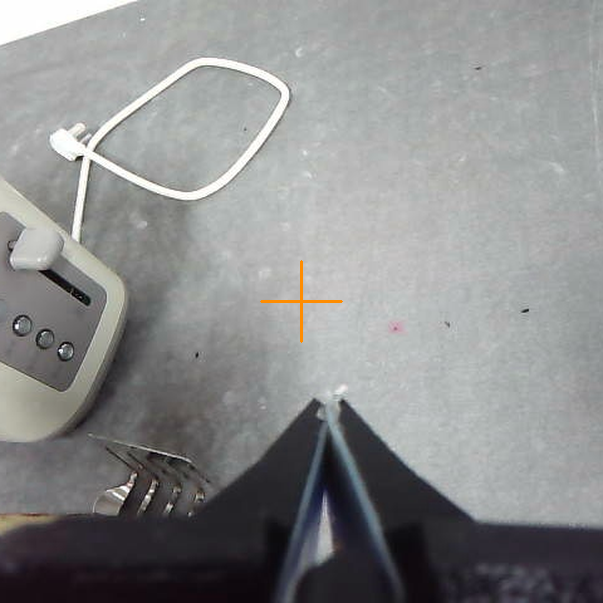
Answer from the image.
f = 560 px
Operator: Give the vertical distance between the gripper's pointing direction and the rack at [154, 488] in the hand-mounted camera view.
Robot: down by 19.3 cm
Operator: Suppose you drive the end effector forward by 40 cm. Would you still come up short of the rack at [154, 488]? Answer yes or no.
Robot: no
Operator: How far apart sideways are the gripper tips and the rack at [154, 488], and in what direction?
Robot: left by 12.8 cm
